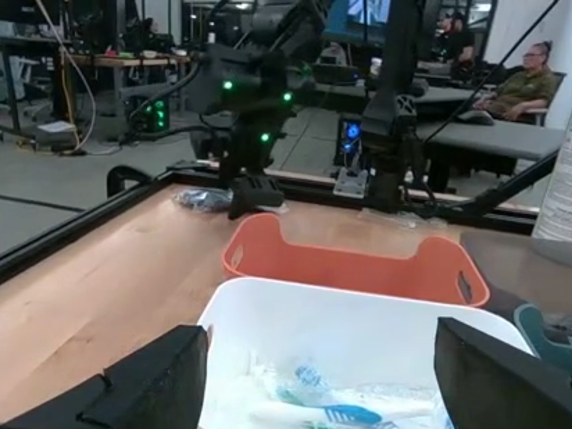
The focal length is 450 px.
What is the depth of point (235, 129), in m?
0.553
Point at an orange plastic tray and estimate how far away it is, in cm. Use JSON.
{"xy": [436, 276], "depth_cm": 42.9}
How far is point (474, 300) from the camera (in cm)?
33.3
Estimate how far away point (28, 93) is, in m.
3.988
